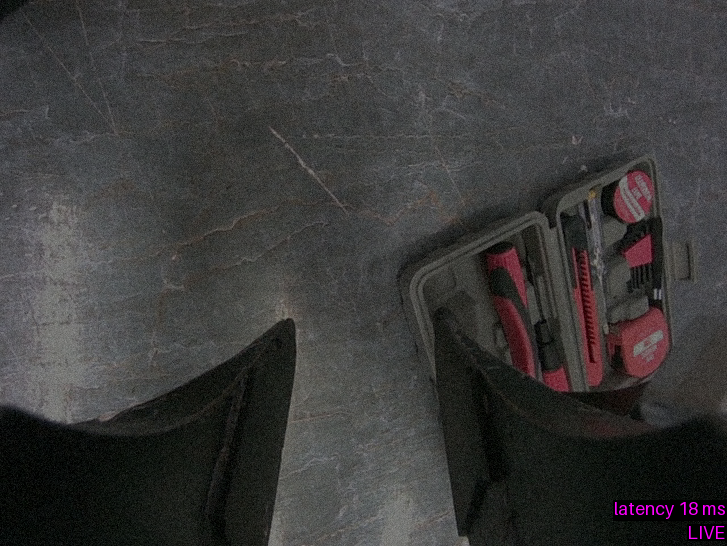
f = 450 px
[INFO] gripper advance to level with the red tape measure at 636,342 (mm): 123
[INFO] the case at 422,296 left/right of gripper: right
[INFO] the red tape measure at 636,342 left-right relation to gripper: right
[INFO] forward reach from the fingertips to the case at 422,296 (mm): 92
